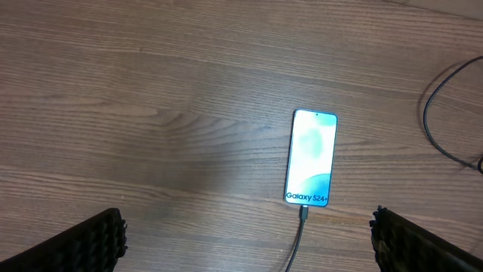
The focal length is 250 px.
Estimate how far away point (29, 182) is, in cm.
37.3
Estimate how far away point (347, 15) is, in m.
0.432
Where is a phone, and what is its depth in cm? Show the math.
Pixel: (314, 128)
Opposite edges: (305, 205), (316, 111)
Apparent size = √((316 − 305)² + (205 − 111)²) = 95 px
Real size ≈ 15.8 cm
Depth = focal length × real size ÷ apparent size = 250 × 15.8 ÷ 95 = 41.6 cm
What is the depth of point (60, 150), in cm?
37.8
